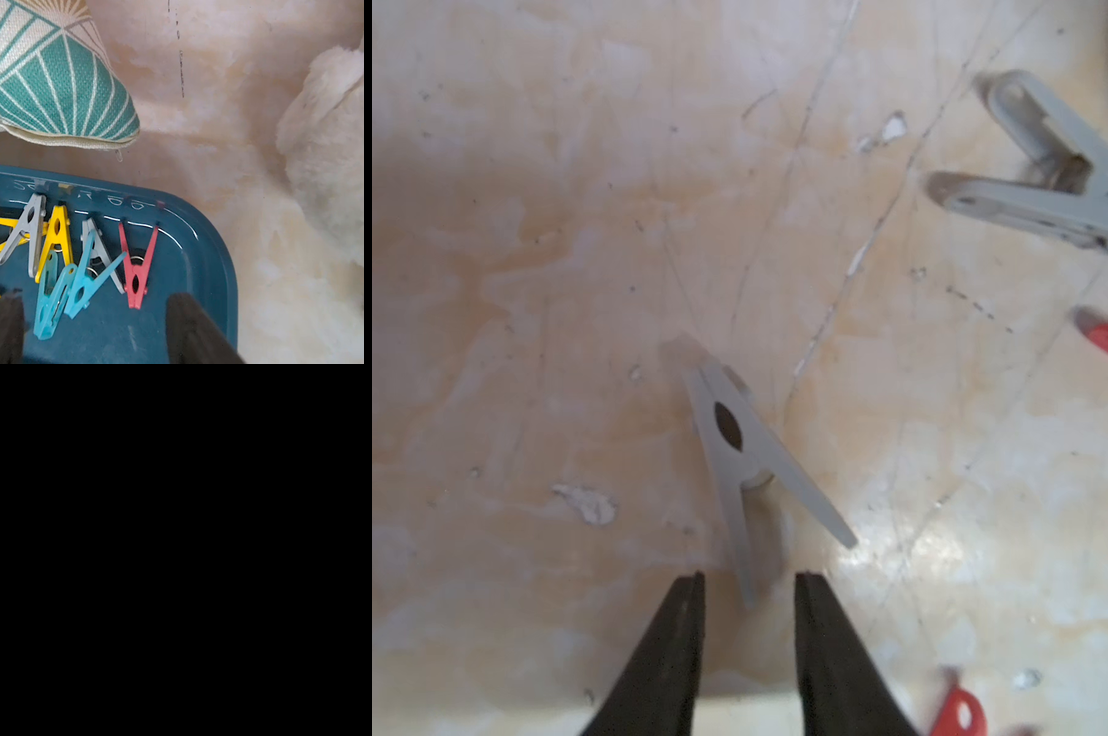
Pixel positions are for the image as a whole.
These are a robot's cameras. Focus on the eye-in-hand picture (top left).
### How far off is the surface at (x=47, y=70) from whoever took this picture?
146 mm

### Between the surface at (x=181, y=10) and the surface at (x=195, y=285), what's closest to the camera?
the surface at (x=195, y=285)

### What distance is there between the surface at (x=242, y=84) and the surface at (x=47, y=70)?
185 mm

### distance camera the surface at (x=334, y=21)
307 mm

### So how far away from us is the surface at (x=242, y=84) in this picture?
287 mm

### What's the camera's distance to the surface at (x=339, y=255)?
275 mm

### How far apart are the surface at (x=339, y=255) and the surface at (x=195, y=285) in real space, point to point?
107 mm

